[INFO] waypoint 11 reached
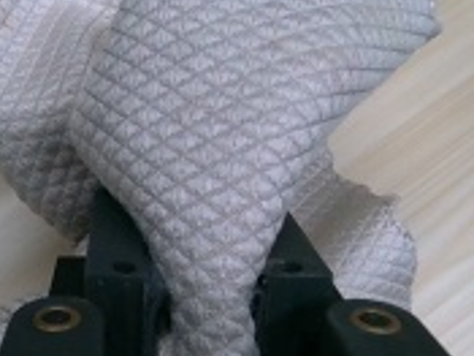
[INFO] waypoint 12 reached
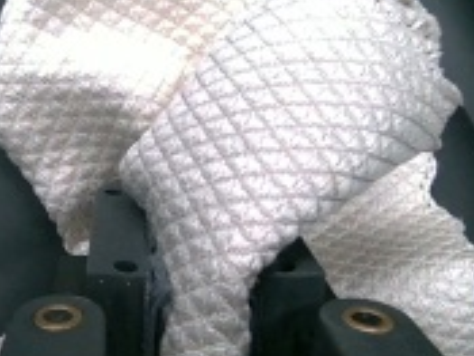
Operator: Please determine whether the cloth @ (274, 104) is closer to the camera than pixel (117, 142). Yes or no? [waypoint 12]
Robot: yes
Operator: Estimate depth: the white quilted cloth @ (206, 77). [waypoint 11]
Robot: 86 millimeters
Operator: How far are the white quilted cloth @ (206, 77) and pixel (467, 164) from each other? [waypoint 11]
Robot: 134 millimeters
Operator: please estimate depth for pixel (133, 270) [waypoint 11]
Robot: 80 millimeters
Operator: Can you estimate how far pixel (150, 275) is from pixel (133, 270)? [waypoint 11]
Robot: 3 millimeters
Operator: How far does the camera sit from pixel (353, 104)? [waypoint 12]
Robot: 88 millimeters
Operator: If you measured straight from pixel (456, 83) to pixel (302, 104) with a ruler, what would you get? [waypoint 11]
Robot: 136 millimeters
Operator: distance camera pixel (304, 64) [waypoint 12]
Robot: 88 millimeters
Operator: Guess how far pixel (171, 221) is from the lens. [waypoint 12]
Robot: 88 millimeters
